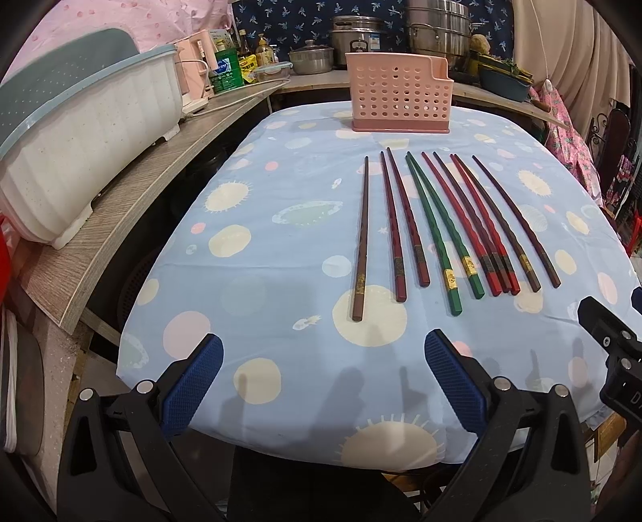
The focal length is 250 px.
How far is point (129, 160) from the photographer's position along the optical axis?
28.1 centimetres

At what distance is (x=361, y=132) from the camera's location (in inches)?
15.44

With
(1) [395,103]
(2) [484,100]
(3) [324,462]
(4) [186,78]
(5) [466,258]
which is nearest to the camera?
(3) [324,462]

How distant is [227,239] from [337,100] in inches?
26.12

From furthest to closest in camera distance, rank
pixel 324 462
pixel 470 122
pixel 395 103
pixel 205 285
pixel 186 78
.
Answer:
pixel 186 78 > pixel 470 122 > pixel 395 103 > pixel 205 285 > pixel 324 462

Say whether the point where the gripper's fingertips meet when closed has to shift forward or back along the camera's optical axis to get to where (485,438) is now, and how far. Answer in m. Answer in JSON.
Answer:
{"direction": "back", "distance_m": 0.089}

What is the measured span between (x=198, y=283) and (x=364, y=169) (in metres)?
0.242

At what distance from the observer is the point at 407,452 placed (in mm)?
111

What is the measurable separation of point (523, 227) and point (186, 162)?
44.5cm

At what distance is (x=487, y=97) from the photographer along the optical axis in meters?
0.534

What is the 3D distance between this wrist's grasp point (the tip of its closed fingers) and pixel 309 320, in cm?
5.2

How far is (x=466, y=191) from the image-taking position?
0.258 m

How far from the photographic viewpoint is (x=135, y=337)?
181 mm

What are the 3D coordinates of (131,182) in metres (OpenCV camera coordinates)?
(-0.279, -0.114, 0.268)

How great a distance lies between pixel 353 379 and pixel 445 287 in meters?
0.104

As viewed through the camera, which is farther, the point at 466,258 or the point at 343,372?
the point at 466,258

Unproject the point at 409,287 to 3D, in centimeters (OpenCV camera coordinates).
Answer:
(7.0, 2.2, 18.9)

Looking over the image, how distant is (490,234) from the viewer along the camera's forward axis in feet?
0.691

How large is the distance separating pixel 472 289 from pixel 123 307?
26.17 inches

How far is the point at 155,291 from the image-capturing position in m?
0.216

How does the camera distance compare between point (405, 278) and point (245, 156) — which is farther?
point (245, 156)

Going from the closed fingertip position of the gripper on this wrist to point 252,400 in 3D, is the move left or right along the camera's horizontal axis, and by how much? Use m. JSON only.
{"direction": "left", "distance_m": 0.047}

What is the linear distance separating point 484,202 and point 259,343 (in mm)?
283

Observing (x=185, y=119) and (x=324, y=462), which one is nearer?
(x=324, y=462)

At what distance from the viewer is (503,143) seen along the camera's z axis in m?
0.346

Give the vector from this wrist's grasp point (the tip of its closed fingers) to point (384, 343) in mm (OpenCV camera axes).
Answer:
(44, 23, 31)

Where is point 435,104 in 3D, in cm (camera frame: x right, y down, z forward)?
(20.0, -27.5, 33.8)
